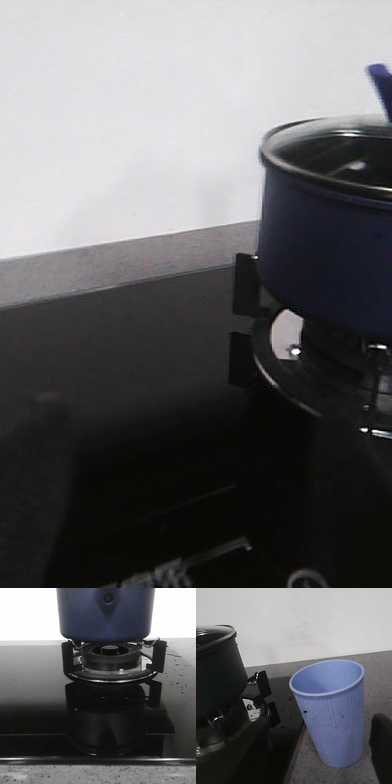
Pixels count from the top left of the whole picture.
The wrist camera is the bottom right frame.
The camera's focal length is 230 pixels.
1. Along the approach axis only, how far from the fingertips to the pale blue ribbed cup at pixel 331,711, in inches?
Approximately 3.9 in
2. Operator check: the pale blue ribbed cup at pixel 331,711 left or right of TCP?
Right
